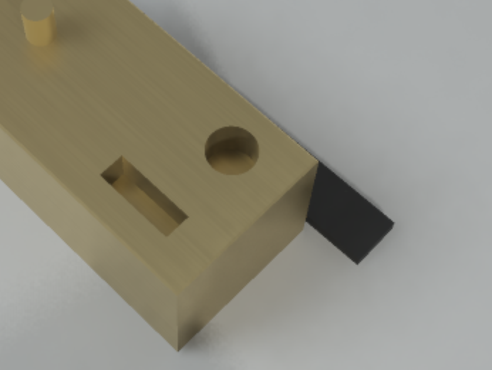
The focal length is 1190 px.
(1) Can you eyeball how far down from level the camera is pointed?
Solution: About 65°.
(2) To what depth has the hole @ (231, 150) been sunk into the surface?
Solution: About 10 millimetres.
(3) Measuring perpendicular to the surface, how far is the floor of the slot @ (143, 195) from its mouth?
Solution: About 8 millimetres.
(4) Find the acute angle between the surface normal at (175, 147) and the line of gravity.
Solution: About 0°.
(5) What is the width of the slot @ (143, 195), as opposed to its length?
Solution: About 6 millimetres.
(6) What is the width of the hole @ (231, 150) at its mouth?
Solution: About 11 millimetres.
